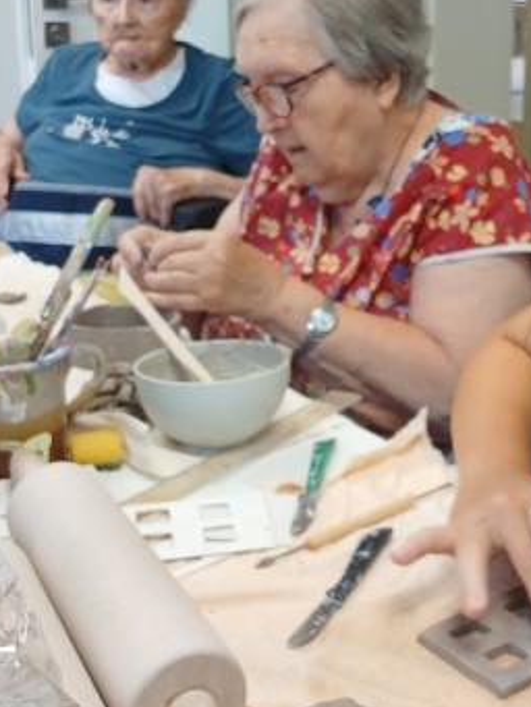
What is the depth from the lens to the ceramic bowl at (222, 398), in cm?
111.7
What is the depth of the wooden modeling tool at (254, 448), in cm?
112.7
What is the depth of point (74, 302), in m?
1.08
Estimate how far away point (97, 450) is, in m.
1.09
